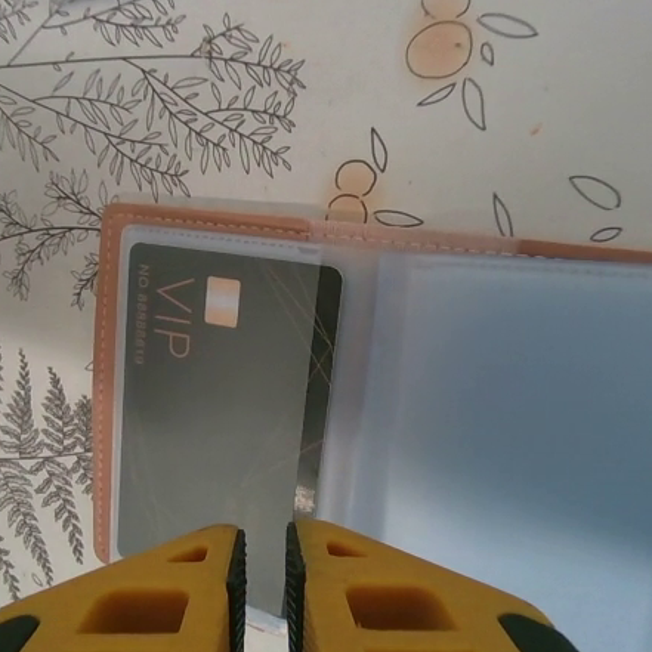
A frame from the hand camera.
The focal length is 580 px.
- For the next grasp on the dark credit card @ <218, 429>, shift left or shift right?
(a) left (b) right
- (a) left
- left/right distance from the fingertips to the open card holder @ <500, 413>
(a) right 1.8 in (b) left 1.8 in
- (a) right 1.8 in
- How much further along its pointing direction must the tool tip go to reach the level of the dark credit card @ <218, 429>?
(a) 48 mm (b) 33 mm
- (a) 48 mm
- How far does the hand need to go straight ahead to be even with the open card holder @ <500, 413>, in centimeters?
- 2.4 cm
